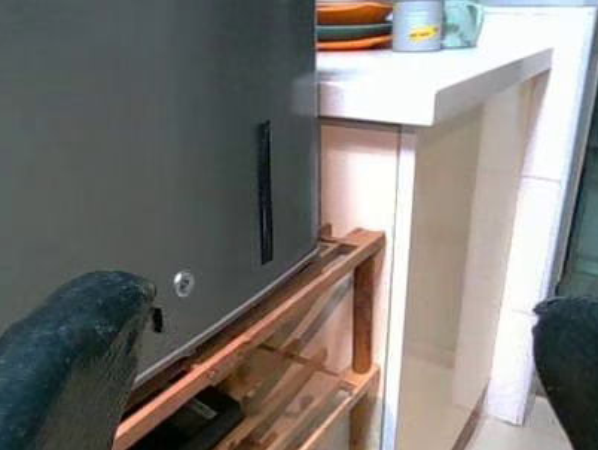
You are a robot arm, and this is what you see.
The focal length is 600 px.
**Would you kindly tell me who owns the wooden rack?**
I'm sorry, but I can't tell who owns the wooden rack from a photo.

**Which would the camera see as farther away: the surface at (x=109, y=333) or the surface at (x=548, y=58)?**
The surface at (x=548, y=58).

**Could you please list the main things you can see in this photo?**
I can see a large grey box-like object on a wooden rack, a white counter with stacked dishes and cups on it, a black object on the lower shelf, and two dark gripper fingers.

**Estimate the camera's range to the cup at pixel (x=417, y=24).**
940 mm.

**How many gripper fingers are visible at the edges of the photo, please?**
There are two gripper fingers visible.

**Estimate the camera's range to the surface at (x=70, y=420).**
66 mm.

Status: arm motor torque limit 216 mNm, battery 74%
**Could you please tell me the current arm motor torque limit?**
216 mNm

